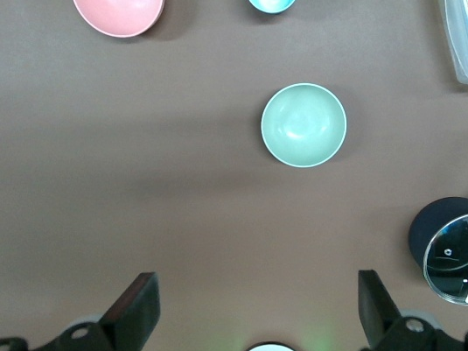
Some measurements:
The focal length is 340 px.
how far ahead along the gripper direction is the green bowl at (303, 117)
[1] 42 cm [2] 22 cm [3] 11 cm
[1] 42 cm
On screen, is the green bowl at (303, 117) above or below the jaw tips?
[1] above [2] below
[1] above
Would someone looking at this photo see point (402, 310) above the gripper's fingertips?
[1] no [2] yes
[1] no
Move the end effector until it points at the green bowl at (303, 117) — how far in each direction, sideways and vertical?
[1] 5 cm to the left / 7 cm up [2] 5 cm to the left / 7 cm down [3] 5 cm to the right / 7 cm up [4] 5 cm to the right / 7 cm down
[3] 5 cm to the right / 7 cm up
